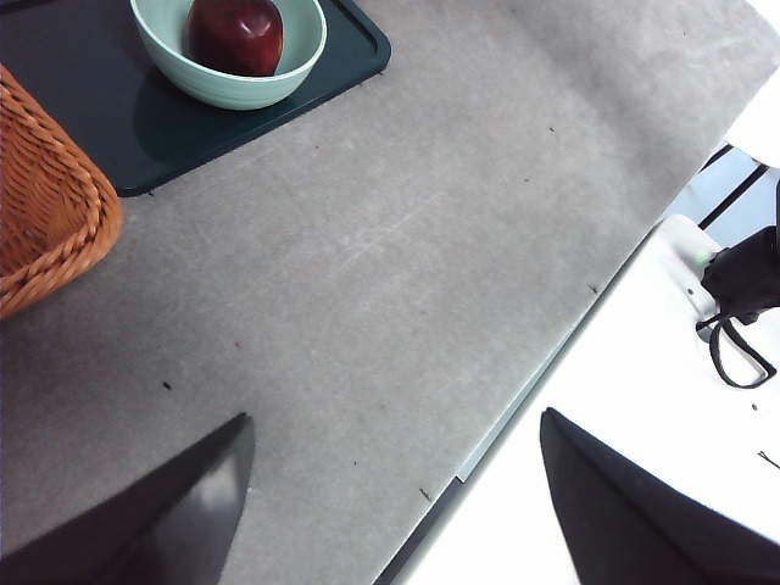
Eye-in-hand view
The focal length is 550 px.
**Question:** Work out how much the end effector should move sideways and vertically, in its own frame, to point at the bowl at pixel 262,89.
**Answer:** You'd move 8.6 centimeters left and 6.9 centimeters up.

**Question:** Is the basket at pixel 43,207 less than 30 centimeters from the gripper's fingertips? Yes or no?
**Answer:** yes

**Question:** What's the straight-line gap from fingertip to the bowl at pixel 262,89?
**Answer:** 28.5 centimeters in a straight line.

